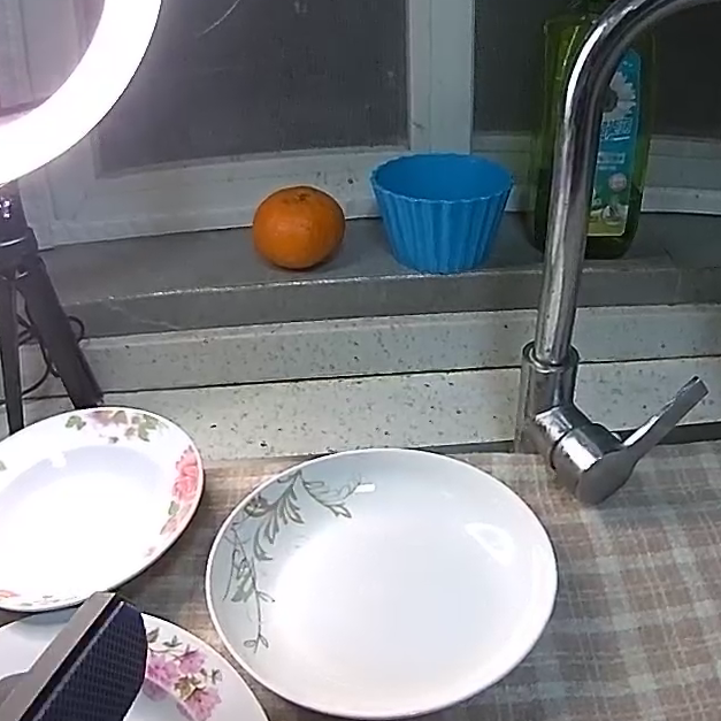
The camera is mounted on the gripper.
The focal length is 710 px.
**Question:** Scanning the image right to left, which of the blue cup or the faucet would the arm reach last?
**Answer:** the blue cup

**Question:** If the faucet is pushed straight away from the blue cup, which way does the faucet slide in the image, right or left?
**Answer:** right

